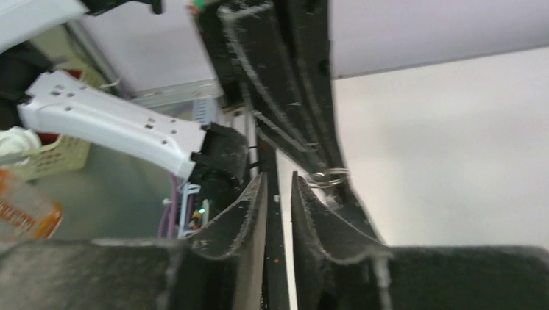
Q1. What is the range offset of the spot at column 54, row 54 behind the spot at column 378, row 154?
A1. 0.098m.

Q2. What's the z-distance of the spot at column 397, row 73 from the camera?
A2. 0.643m.

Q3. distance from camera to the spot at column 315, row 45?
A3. 0.154m.

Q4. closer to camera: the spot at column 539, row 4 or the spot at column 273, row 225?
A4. The spot at column 273, row 225.

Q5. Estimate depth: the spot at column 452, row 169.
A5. 0.500m.

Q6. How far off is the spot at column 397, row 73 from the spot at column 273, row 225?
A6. 0.405m.

